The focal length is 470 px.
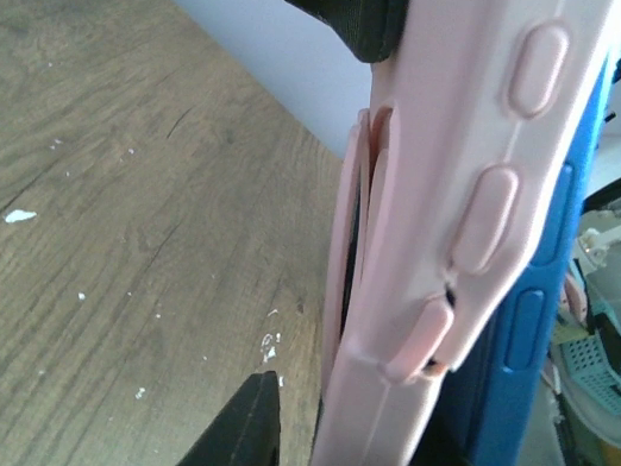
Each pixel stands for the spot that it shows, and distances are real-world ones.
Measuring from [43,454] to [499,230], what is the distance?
0.978ft

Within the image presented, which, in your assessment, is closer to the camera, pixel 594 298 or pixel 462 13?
pixel 462 13

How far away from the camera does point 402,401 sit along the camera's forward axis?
60mm

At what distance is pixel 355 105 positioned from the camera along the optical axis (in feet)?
2.386

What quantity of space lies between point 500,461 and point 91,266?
329mm

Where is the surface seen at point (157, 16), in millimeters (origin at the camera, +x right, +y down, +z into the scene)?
(-188, -267, 569)

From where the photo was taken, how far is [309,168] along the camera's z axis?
2.102 feet

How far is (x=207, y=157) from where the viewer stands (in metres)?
0.497

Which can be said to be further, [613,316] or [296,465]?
[613,316]

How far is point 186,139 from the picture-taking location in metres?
0.488

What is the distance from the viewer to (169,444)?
1.032 ft

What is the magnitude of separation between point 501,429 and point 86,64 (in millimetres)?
482

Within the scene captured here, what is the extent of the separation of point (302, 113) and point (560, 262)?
2.345ft

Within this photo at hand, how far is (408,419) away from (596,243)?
59.49 inches

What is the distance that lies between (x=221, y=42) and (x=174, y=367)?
0.517m

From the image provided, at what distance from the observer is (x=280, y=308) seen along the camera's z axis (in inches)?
18.04

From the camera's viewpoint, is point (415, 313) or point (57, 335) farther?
point (57, 335)

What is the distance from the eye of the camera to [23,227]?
0.319m

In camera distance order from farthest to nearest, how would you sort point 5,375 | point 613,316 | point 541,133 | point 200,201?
point 613,316 → point 200,201 → point 5,375 → point 541,133

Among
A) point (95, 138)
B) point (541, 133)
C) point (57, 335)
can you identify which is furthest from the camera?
point (95, 138)

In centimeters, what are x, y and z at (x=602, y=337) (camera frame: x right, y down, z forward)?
(63.6, 22.7, 99.8)

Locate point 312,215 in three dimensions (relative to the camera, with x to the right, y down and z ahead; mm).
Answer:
(2, -22, 585)

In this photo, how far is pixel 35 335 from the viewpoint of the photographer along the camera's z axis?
29.0 cm
